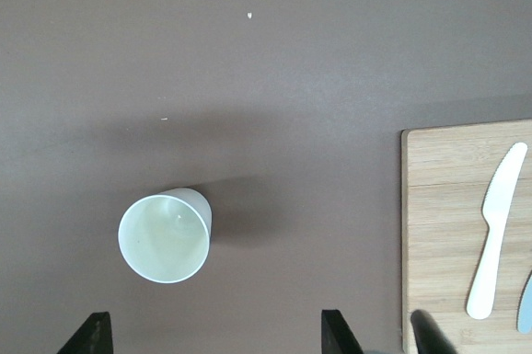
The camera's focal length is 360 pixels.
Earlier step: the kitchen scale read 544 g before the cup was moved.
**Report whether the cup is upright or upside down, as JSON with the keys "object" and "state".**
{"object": "cup", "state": "upright"}

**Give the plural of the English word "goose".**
The plural of "goose" is "geese".

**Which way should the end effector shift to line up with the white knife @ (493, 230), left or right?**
right

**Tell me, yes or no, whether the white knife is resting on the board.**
Yes, the white knife is resting on the board.

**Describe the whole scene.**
A pale cup stands on a plain grey-brown surface, to the left. On the right is a light wooden board with a white knife on it and part of a light blue object at the photo's edge. Dark gripper parts show along the bottom.

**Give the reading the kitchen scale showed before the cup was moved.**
544 g

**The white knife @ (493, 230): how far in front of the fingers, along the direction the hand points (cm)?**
16.9 centimeters

